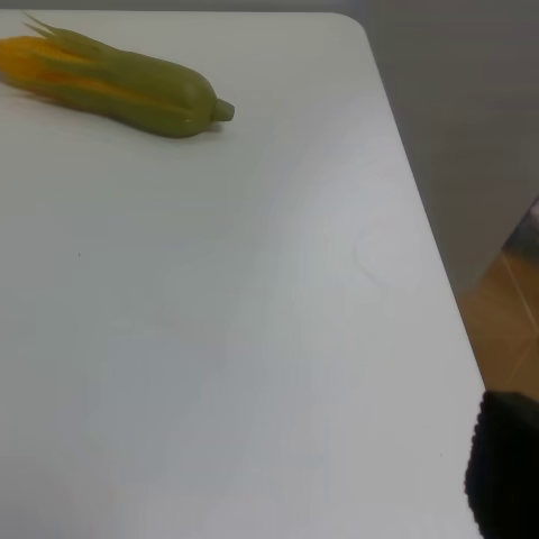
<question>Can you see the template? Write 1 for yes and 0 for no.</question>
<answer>0</answer>
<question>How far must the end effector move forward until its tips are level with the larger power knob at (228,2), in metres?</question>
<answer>This image doesn't seem to have a larger power knob in it.</answer>
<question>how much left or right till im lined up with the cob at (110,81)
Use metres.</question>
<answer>left: 0.043 m</answer>
